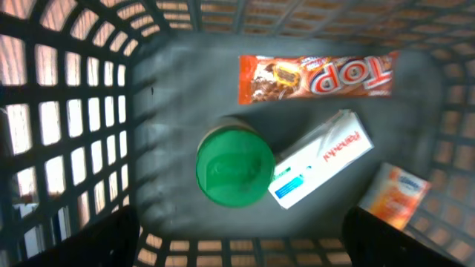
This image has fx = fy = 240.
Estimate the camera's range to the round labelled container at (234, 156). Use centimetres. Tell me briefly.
Somewhere near 19.1 cm.

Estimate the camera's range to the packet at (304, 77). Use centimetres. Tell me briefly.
Somewhere near 25.3 cm.

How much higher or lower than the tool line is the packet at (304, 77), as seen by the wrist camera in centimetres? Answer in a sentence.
Move 1.4 cm up.

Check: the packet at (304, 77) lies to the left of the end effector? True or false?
false

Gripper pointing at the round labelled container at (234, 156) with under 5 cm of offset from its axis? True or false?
true

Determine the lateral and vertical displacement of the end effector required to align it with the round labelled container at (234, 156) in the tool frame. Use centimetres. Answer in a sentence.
You'd move 0.3 cm left and 2.8 cm down.

